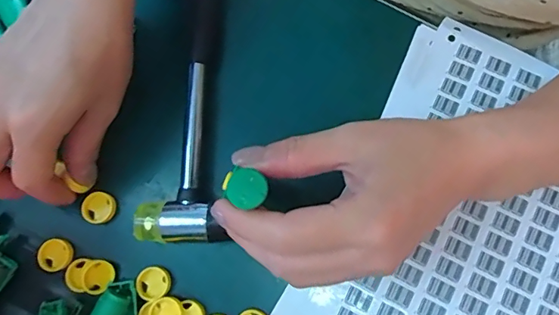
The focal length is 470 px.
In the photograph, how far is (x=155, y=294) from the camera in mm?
294

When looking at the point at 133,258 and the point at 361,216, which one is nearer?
the point at 361,216

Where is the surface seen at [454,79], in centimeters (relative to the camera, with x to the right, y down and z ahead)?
(11.4, -5.1, 29.4)

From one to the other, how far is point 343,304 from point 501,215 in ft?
0.36

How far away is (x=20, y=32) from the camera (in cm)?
25.4

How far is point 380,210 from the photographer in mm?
198

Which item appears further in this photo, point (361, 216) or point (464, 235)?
point (464, 235)

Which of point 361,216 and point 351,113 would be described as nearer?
point 361,216

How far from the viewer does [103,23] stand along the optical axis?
248 mm

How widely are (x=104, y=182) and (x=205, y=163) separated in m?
0.07

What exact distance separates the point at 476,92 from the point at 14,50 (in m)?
0.27

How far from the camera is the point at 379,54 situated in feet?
1.00

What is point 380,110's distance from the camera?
0.30 m

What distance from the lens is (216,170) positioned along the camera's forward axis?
297mm

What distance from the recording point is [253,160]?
0.23m

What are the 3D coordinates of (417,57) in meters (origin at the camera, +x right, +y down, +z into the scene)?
(0.091, -0.066, 0.300)

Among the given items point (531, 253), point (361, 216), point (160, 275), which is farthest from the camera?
point (160, 275)

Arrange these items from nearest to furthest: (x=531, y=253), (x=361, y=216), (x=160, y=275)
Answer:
(x=361, y=216), (x=531, y=253), (x=160, y=275)

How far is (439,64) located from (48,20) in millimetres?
229

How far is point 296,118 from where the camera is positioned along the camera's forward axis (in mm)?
304

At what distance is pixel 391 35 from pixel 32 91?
21.5cm

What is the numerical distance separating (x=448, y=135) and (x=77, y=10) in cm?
19.6

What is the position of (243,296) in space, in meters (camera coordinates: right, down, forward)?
(-0.021, 0.084, 0.291)
